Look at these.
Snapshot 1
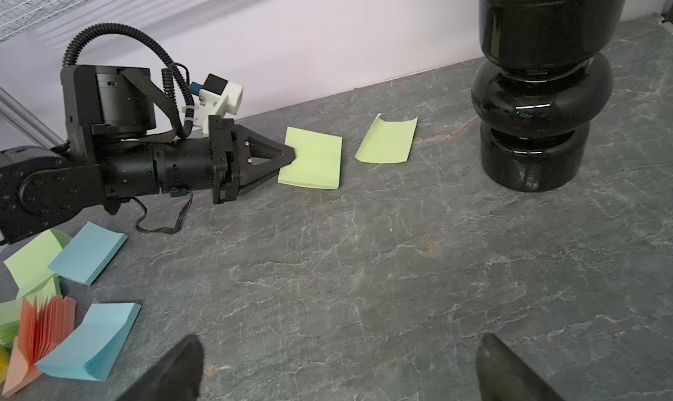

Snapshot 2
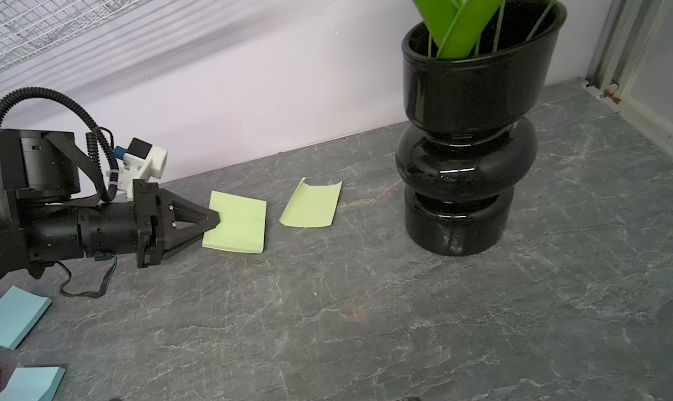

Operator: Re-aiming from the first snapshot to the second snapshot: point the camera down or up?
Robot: up
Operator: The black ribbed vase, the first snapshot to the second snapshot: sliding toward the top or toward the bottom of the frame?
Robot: toward the bottom
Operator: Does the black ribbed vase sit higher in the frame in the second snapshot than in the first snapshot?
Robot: no
